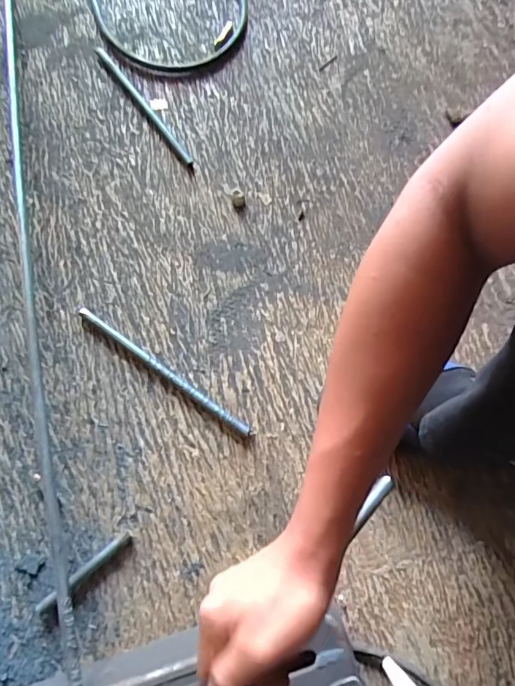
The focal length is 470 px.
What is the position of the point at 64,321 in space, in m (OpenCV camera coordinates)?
(-0.236, -0.026, 0.577)

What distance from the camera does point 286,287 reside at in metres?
0.601

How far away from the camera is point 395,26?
0.728m

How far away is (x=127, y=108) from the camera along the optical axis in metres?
0.672

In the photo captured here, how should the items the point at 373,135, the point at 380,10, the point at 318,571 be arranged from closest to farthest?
the point at 318,571 < the point at 373,135 < the point at 380,10

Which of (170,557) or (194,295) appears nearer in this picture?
(170,557)

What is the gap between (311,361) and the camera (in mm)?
572

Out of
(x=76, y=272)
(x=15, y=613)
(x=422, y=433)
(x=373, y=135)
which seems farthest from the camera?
(x=373, y=135)

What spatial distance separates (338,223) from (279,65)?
27.9 cm

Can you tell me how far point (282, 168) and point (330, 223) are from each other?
0.346 feet

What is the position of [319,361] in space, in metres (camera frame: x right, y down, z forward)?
(0.075, 0.022, 0.572)

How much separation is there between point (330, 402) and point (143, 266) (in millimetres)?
390

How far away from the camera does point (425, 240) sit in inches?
9.85

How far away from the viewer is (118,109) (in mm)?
674

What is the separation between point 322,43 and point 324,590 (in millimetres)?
748

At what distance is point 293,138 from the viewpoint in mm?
665

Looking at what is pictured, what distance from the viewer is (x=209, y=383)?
559 millimetres

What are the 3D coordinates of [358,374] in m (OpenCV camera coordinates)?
(0.060, 0.019, 0.277)

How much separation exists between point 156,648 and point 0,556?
191 mm

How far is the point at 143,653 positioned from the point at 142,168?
0.575 m

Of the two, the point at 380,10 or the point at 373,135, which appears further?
the point at 380,10

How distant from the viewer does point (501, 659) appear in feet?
1.570

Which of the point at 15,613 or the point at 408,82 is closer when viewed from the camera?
the point at 15,613
